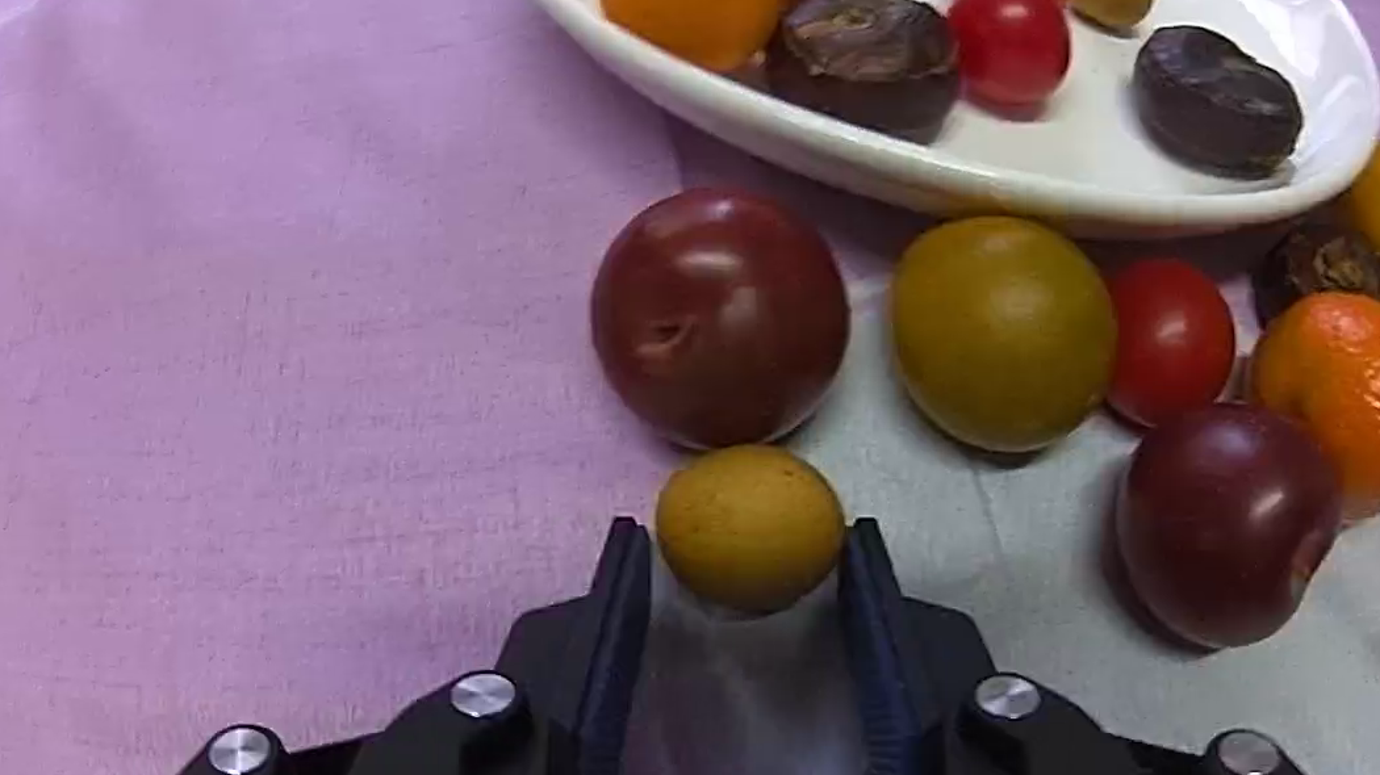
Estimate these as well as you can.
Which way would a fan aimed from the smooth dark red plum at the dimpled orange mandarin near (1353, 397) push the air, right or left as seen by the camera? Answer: Right
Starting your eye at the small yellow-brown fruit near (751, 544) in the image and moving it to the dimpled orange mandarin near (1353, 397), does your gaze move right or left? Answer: Right
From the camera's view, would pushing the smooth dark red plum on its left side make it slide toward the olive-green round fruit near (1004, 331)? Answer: Yes
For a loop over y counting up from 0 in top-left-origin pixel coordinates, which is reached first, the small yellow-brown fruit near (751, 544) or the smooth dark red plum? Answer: The smooth dark red plum
